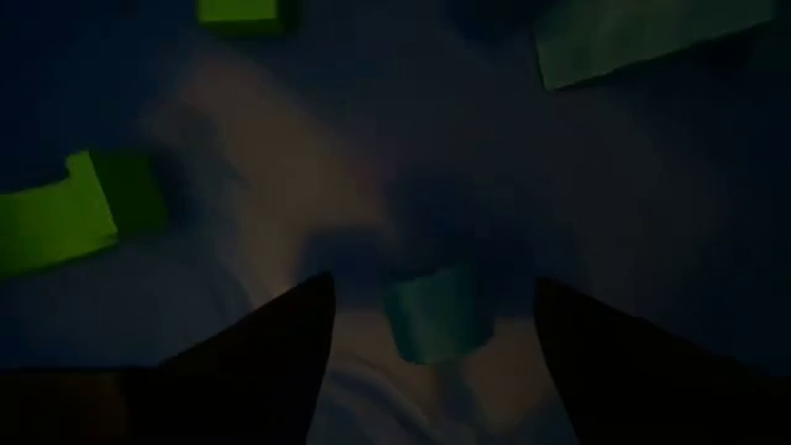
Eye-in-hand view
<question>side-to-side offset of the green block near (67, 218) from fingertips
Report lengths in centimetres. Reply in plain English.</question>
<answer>The left/right gap between the gripper fingers and the green block near (67, 218) measures 12.7 cm to the left.</answer>
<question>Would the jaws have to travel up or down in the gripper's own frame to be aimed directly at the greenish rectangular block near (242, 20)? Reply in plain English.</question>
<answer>In the gripper's frame, pointing straight at the greenish rectangular block near (242, 20) requires the gripper to move up.</answer>
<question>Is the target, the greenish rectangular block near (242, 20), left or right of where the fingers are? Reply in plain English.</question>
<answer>Relative to the gripper, the greenish rectangular block near (242, 20) is on the left.</answer>
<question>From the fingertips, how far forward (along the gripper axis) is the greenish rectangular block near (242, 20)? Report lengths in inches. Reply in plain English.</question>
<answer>The fingertips would draw level with the greenish rectangular block near (242, 20) after a forward move of 2.2 in.</answer>
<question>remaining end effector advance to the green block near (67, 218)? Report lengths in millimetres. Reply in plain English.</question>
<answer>The gripper's remaining advance to be level with the green block near (67, 218) is 36 mm.</answer>
